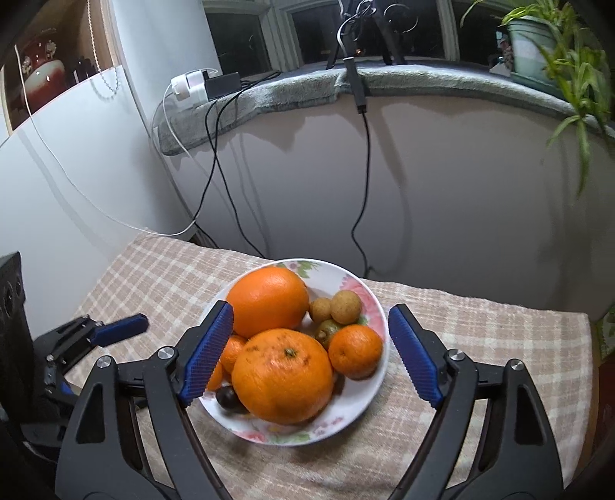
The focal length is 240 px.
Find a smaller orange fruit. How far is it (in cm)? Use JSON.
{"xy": [355, 349], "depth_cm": 14.3}
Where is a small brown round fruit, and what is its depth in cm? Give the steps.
Pixel: (346, 306)
Endpoints: (331, 307), (361, 307)
Apparent size = 361 - 331 = 30 px
Physical size ~ 2.5 cm
Depth = focal length * physical size / apparent size = 240 * 2.5 / 30 = 20.0 cm
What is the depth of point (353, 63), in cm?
20.6
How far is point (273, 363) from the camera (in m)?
0.136
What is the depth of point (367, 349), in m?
0.141
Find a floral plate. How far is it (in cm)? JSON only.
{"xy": [325, 278], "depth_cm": 23.0}
